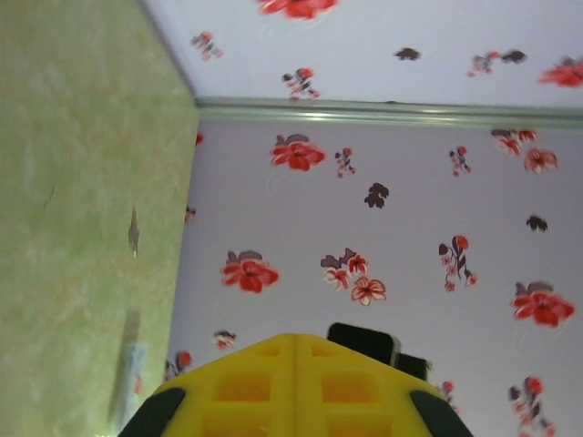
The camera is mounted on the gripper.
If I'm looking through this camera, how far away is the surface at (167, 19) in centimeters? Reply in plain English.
In this image, the depth of the surface at (167, 19) is roughly 56.8 centimetres.

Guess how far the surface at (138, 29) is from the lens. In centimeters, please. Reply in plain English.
From where the picture was taken, the surface at (138, 29) is about 49.6 centimetres away.

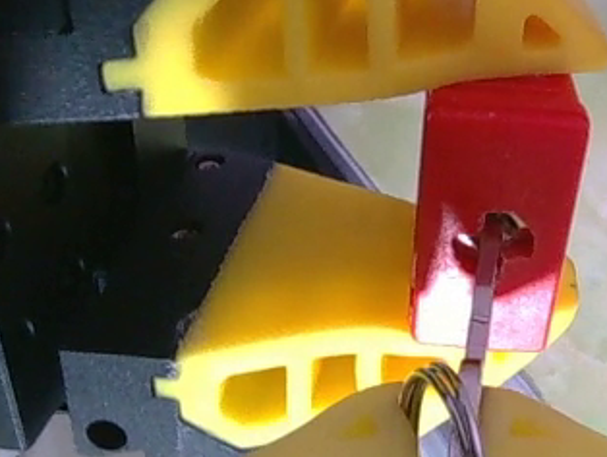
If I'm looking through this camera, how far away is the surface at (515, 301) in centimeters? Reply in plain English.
In this image, the depth of the surface at (515, 301) is roughly 10.2 centimetres.

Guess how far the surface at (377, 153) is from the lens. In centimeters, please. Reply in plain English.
From where the picture was taken, the surface at (377, 153) is about 37.5 centimetres away.

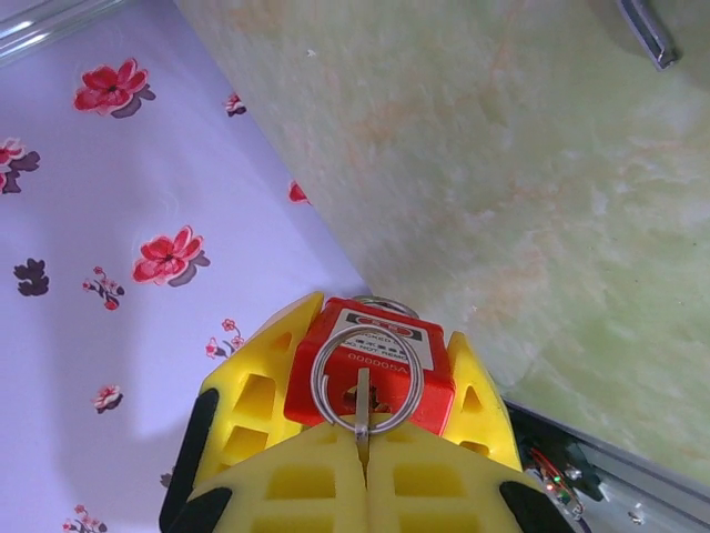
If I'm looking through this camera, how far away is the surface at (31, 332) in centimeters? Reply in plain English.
In this image, the depth of the surface at (31, 332) is roughly 63.3 centimetres.

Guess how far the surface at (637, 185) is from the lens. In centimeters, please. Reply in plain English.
From where the picture was taken, the surface at (637, 185) is about 16.3 centimetres away.

